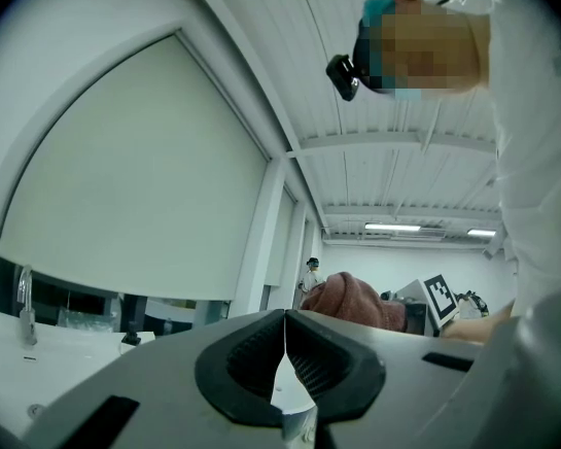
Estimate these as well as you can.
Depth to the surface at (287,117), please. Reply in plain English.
The distance between the lens and the surface at (287,117) is 54.5 inches.

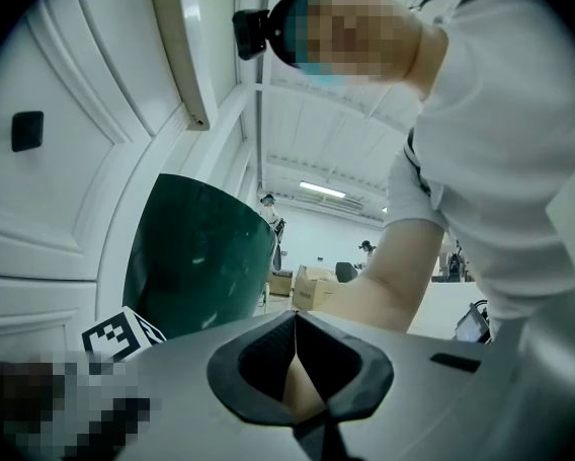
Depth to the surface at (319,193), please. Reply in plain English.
The distance between the lens and the surface at (319,193) is 164.0 inches.

